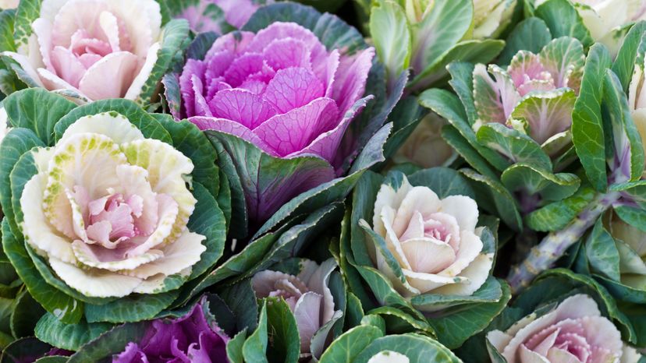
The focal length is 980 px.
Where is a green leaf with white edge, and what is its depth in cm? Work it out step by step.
Location: (592, 118)
Edges: (590, 182), (594, 45)
Apparent size = √((594 - 590)² + (182 - 45)²) = 137 px
Real size ≈ 7.9 cm
Depth = focal length · real size / apparent size = 980 · 7.9 / 137 = 56.5 cm
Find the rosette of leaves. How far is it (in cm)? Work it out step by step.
Location: (516, 121)
Edges: (507, 224), (526, 20)
Apparent size = √((526 - 507)² + (224 - 20)²) = 205 px
Real size ≈ 12.7 cm
Depth = focal length · real size / apparent size = 980 · 12.7 / 205 = 60.7 cm
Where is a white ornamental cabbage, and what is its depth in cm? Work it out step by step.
Location: (111, 209)
Edges: (61, 139), (164, 285)
Apparent size = √((164 - 61)² + (285 - 139)²) = 179 px
Real size ≈ 9.6 cm
Depth = focal length · real size / apparent size = 980 · 9.6 / 179 = 52.6 cm
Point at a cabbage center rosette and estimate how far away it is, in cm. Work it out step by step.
Location: (276, 107)
Edges: (221, 37), (332, 178)
Apparent size = √((332 - 221)² + (178 - 37)²) = 179 px
Real size ≈ 10.5 cm
Depth = focal length · real size / apparent size = 980 · 10.5 / 179 = 57.5 cm
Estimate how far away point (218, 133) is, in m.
0.551
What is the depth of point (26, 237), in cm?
50.4
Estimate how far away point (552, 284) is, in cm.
62.5
